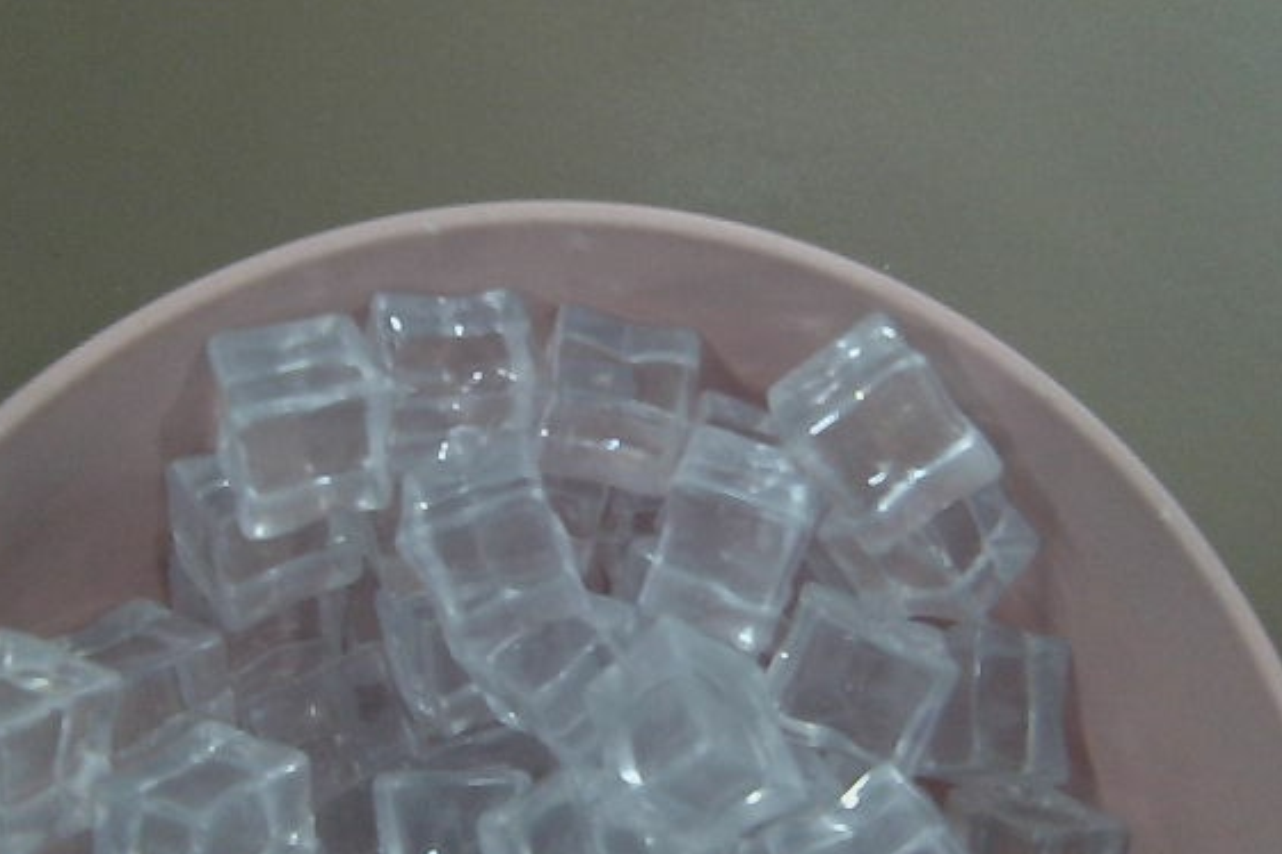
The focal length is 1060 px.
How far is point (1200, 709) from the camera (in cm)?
17.1
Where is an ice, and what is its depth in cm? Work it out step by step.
Location: (305, 389)
Opposite edges: (288, 323), (321, 519)
Apparent size = √((321 − 288)² + (519 − 323)²) = 199 px
Actual size ≈ 2.9 cm
Depth = focal length × actual size ÷ apparent size = 1060 × 2.9 ÷ 199 = 15.4 cm
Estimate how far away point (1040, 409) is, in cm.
19.1
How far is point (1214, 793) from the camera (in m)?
0.17
